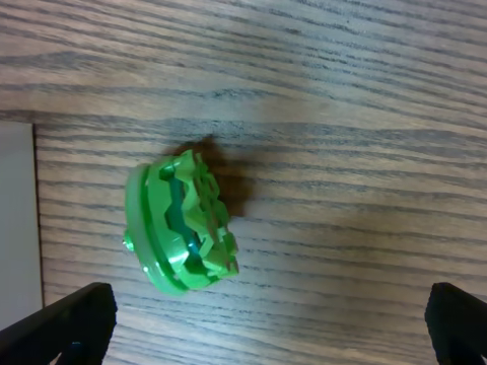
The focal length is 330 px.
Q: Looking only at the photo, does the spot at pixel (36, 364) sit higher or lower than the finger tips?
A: lower
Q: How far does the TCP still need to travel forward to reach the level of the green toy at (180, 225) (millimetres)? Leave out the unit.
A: 17
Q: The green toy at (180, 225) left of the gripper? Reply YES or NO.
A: YES
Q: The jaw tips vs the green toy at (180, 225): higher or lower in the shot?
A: lower
